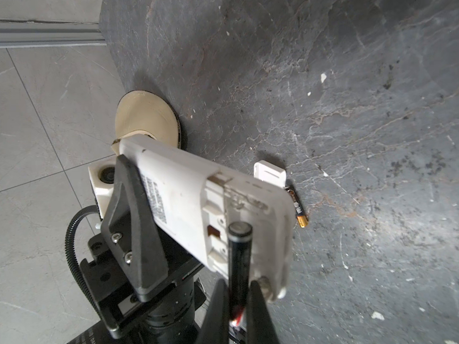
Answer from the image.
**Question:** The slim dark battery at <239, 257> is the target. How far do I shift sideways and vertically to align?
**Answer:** right: 0.1 centimeters and up: 2.5 centimeters

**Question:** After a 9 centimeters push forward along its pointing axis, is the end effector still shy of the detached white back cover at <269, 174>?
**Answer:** yes

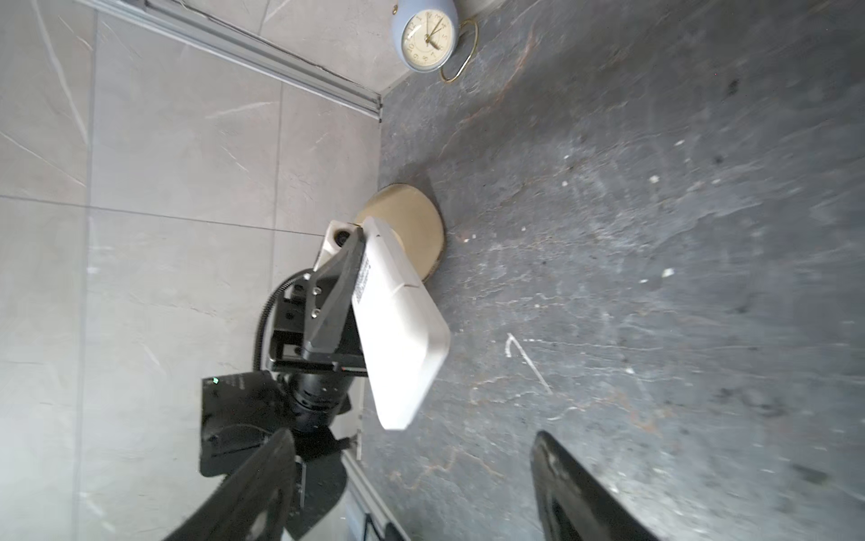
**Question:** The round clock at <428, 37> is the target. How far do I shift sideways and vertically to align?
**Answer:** right: 2.4 centimeters and up: 16.5 centimeters

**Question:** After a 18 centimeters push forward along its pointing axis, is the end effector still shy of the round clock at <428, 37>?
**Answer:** yes

